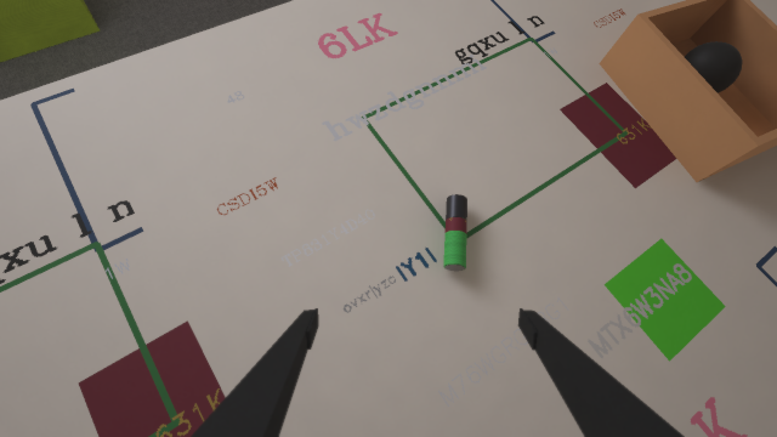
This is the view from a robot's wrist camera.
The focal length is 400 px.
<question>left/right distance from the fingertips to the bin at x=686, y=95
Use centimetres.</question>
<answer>About 21.1 centimetres to the right, I think.</answer>
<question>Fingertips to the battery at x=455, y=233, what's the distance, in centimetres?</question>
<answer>approx 12.0 centimetres</answer>
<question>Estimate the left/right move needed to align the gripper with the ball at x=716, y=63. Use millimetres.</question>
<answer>From here, 247 millimetres to the right.</answer>
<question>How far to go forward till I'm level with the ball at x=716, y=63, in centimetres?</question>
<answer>About 20.6 centimetres.</answer>
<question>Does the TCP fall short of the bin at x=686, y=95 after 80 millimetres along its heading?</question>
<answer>Yes.</answer>
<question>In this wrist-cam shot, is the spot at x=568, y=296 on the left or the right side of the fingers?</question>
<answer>Right for the spot at x=568, y=296.</answer>
